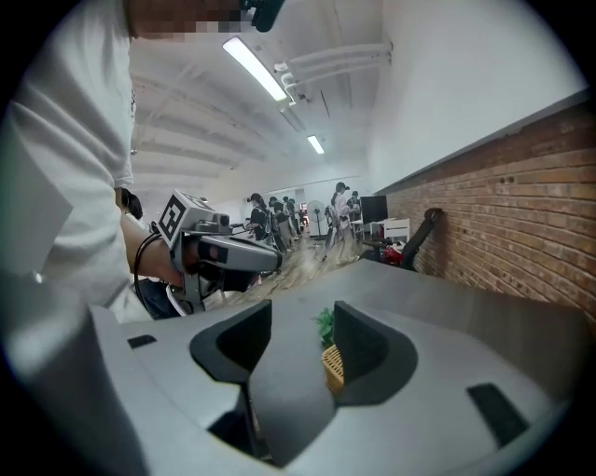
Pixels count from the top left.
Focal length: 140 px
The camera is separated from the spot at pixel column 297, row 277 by 2.49m.
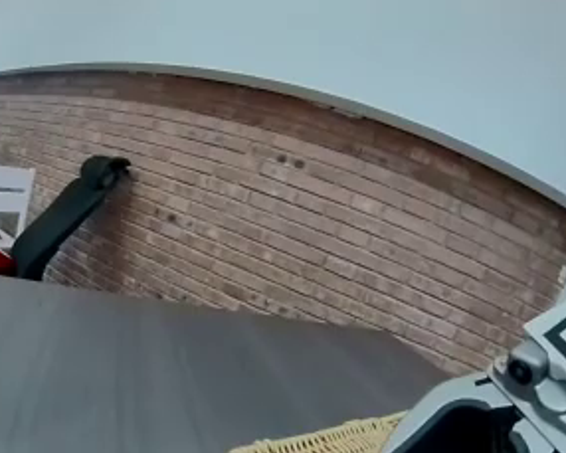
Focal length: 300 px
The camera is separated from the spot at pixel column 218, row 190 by 1.23m.
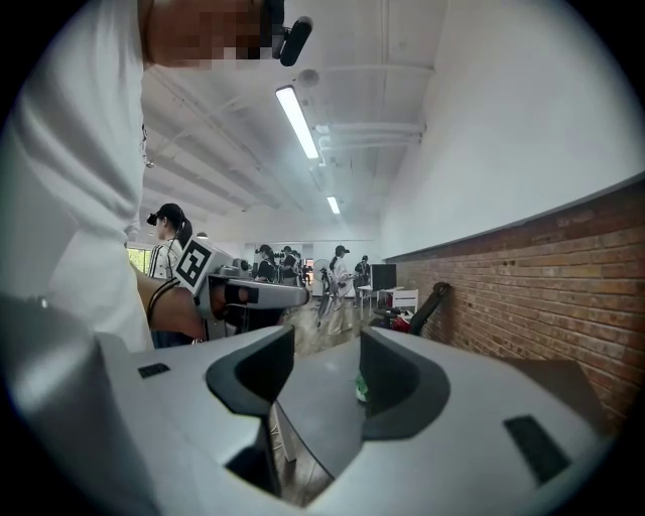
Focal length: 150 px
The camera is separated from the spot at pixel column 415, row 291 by 1.98m.
